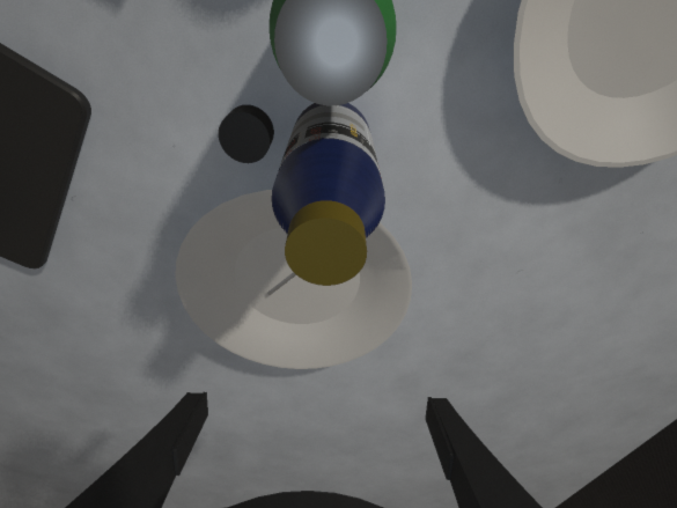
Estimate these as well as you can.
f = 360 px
<question>Is the bottle located at 329,193 nearer than 2 in to the camera or not?</question>
<answer>No</answer>
<question>Is the cap located at 245,133 nearer than 15 in to the camera or not?</question>
<answer>Yes</answer>
<question>Is the point at 578,368 nearer than 20 in to the camera or not?</question>
<answer>Yes</answer>
<question>Is the plate located at 299,310 nearer than 17 in to the camera or not?</question>
<answer>Yes</answer>
<question>Is the phone located at 19,151 nearer than 20 in to the camera or not?</question>
<answer>Yes</answer>
<question>Is the point at 611,417 nearer than 10 in to the camera or not?</question>
<answer>No</answer>
